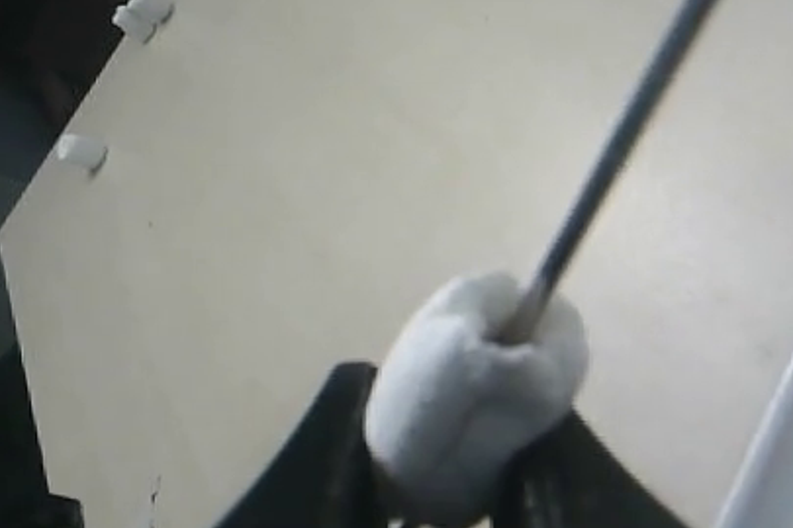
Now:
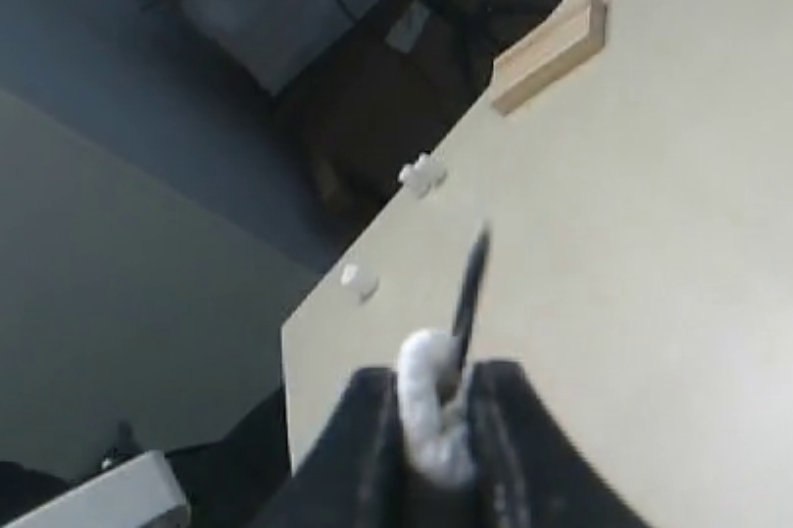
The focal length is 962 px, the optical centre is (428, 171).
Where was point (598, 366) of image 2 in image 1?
[386, 166]
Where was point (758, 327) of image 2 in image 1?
[575, 63]
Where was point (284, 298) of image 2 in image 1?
hidden
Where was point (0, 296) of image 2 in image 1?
out of view
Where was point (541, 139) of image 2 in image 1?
out of view
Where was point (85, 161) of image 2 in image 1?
out of view
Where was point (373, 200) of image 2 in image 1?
hidden
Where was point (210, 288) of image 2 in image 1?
out of view
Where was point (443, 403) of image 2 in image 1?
moved
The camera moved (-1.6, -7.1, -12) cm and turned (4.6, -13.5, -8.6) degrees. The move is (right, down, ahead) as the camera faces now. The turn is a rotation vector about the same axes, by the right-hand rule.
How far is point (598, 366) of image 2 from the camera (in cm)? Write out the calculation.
In image 1: (386, 166)
Lens distortion: small
With the camera's turn undone = (386, 166) rotated by (-4.6, 13.5, 8.6) degrees = (610, 255)
Disparity in y = 255 - 366 = -111 px
Pixels from centre = 255 - 171 = 84 px
Depth = (focal length * move down - pixels from centre * move ahead) / disparity = (962 * (-7.1) - 84 * (-12)) / (-111) = (-6830.2 - (-1008)) / (-111) = -5822.2 / (-111) = 52.5 cm
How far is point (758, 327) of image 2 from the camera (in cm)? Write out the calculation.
In image 1: (575, 63)
Lens distortion: small
With the camera's turn undone = (575, 63) rotated by (-4.6, 13.5, 8.6) degrees = (828, 178)
Disparity in y = 178 - 327 = -149 px
Pixels from centre = 178 - 171 = 7 px
Depth = (focal length * move down - pixels from centre * move ahead) / disparity = (962 * (-7.1) - 7 * (-12)) / (-149) = (-6830.2 - (-84)) / (-149) = -6746.2 / (-149) = 45.3 cm
